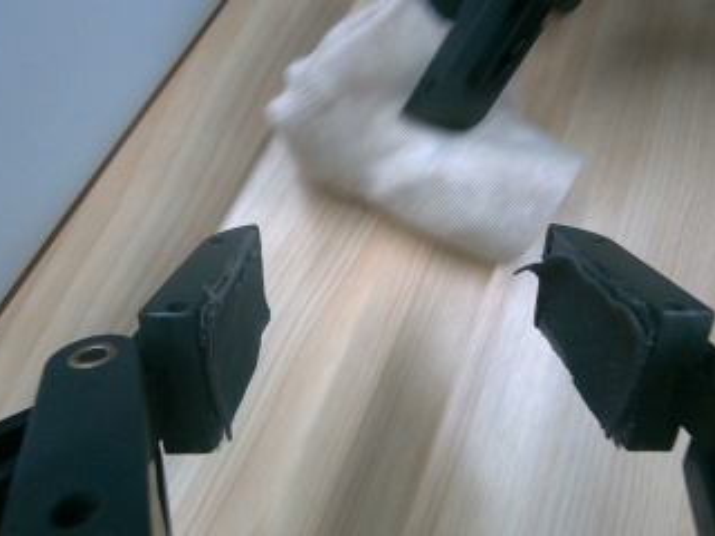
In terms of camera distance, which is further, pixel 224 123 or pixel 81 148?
pixel 224 123

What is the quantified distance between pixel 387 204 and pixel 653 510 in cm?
11.4

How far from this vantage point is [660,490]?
0.13 metres

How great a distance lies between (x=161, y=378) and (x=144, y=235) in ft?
0.30

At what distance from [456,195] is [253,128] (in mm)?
75

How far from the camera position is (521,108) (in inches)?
6.94

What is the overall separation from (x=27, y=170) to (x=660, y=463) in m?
0.19

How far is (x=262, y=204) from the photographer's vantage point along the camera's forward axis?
0.16 metres

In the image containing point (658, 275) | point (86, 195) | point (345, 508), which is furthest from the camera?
point (86, 195)

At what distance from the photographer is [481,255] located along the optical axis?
6.06 inches

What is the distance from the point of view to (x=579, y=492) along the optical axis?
0.423 ft

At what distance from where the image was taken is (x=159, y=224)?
15.4cm

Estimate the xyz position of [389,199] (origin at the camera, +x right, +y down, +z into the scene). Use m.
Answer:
(0.010, -0.022, 0.153)

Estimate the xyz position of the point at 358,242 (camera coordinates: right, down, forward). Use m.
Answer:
(0.000, -0.008, 0.154)

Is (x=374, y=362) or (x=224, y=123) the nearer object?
(x=374, y=362)

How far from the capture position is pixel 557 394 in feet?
0.46

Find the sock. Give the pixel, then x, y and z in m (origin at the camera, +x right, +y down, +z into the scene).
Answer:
(421, 152), at (0.019, -0.035, 0.146)

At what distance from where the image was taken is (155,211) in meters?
0.16
